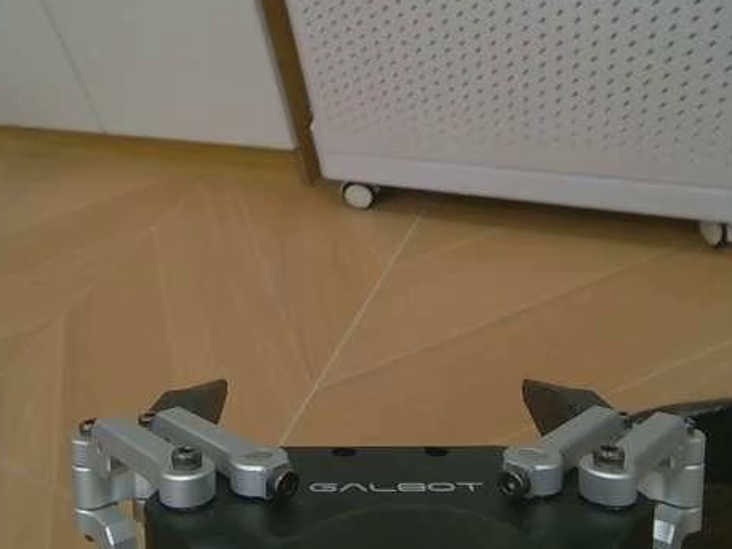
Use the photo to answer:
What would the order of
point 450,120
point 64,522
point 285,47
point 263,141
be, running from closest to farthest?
point 64,522 < point 450,120 < point 285,47 < point 263,141

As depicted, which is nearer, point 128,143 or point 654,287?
point 654,287

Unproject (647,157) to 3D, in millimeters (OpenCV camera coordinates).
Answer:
(300, -125, 676)

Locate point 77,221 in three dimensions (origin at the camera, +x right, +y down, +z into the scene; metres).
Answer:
(-0.466, -0.085, 0.997)

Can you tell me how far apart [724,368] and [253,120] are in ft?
2.211

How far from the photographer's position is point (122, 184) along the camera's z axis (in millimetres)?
1064

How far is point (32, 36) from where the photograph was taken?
0.979 meters

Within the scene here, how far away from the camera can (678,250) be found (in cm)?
75.1

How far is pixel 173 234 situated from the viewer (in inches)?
36.63

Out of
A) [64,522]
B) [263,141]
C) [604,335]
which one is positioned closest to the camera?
[64,522]

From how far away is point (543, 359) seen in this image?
666 millimetres

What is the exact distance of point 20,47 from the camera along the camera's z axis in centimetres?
101.1

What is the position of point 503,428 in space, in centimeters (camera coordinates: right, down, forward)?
(13.1, 14.6, 61.2)

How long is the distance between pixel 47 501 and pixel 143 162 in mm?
654

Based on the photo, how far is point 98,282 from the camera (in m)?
0.871

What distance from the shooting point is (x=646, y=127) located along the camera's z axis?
0.654m

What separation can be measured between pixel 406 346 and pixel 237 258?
11.44 inches

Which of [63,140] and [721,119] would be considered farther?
[63,140]

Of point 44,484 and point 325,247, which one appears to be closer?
point 44,484

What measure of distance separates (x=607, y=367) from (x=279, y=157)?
635mm

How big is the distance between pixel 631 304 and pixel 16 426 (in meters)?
0.697

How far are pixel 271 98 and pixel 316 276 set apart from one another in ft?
0.880

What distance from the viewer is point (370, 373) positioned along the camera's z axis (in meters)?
0.683
